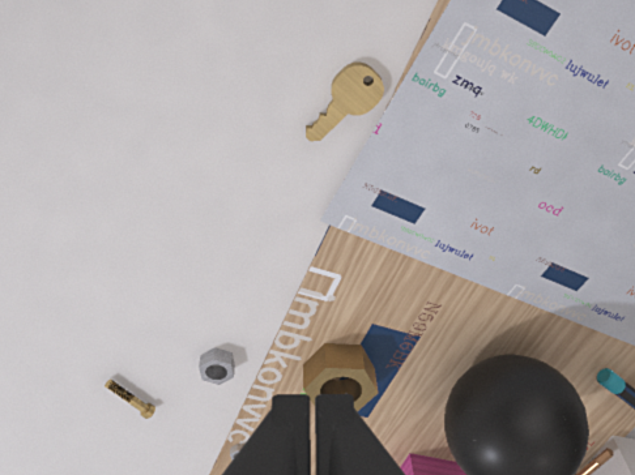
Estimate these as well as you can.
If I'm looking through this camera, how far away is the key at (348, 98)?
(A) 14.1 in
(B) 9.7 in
B
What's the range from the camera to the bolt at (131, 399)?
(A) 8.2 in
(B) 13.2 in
B
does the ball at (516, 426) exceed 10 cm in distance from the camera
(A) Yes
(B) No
A
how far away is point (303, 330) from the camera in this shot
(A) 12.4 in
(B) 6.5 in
A
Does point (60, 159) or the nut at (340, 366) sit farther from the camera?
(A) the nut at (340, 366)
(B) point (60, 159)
A
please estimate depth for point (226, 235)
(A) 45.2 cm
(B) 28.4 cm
B
